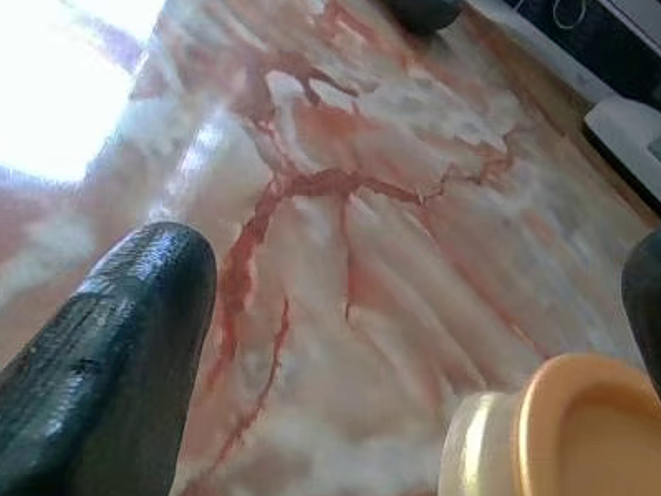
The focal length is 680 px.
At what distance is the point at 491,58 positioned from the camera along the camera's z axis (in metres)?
0.560

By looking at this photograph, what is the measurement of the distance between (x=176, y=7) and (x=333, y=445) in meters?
0.195

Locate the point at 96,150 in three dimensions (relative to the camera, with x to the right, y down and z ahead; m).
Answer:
(-0.066, -0.028, 0.198)

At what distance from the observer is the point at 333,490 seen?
0.167 metres

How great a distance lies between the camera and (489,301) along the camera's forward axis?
283 mm

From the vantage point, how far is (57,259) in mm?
165

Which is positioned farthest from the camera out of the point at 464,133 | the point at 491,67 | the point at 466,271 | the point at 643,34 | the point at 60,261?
the point at 643,34

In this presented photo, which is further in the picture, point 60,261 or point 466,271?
point 466,271

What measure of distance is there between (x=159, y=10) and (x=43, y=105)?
0.309 ft

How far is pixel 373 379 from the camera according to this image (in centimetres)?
20.4

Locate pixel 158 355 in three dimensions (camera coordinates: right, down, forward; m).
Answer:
(-0.019, 0.012, 0.076)

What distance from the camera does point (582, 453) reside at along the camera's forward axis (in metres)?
0.141

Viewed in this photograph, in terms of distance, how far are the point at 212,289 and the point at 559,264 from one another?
29.2 cm

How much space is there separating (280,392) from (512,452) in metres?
0.072

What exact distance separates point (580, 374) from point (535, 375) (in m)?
0.016

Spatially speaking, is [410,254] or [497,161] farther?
[497,161]

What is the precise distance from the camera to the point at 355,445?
18.2 cm

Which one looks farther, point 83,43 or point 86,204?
point 83,43

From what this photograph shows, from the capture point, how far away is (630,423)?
0.524 ft

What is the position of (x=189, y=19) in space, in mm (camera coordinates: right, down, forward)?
(-58, -95, 283)

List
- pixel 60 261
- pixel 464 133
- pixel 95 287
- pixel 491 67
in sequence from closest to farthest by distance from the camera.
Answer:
pixel 95 287
pixel 60 261
pixel 464 133
pixel 491 67

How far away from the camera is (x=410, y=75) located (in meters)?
0.401

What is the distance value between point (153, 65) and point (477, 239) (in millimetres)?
163
